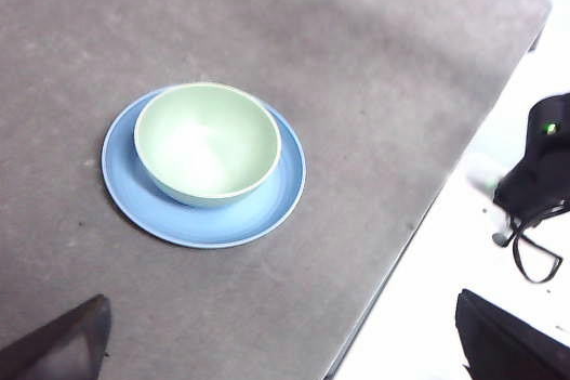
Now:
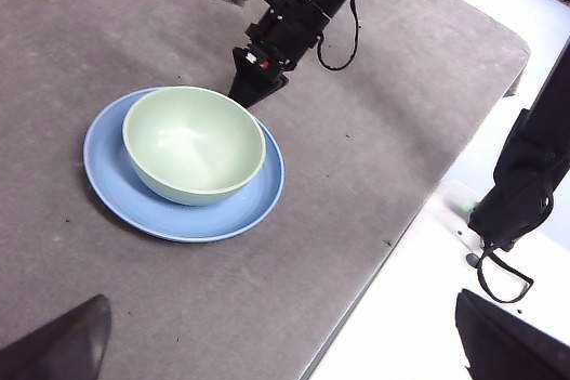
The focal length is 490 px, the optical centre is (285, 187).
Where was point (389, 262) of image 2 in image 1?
[412, 247]
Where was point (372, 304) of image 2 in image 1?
[396, 293]
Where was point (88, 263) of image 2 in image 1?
[105, 268]
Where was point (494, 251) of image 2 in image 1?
[521, 228]
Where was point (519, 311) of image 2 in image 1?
[548, 292]
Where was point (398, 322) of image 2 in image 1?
[424, 309]
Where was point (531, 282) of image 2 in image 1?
[560, 259]
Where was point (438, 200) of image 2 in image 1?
[460, 177]
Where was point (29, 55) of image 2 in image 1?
[27, 47]
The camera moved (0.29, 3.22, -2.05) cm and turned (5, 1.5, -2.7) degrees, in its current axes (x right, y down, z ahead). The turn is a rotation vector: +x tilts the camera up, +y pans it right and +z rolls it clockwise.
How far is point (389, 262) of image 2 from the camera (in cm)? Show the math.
Same point in image 1: (412, 247)
Lens distortion: small
With the camera's turn undone = (412, 247) rotated by (-5, -1.5, 2.7) degrees = (396, 296)
Shift in y = 296 − 262 = 34 px
Pixels from centre = 296 − 187 = 109 px
Depth = (focal length × move down − pixels from centre × move ahead) ÷ shift = (490 × 3.22 − 109 × (-2.05)) ÷ 34 = (1577.8 − (-223.45)) ÷ 34 = 1801.25 ÷ 34 = 53.0 cm
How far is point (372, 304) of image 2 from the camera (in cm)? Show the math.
Same point in image 1: (396, 293)
Lens distortion: small
With the camera's turn undone = (396, 293) rotated by (-5, -1.5, 2.7) degrees = (379, 343)
Shift in y = 343 − 304 = 39 px
Pixels from centre = 343 − 187 = 156 px
Depth = (focal length × move down − pixels from centre × move ahead) ÷ shift = (490 × 3.22 − 156 × (-2.05)) ÷ 39 = (1577.8 − (-319.8)) ÷ 39 = 1897.6 ÷ 39 = 48.7 cm
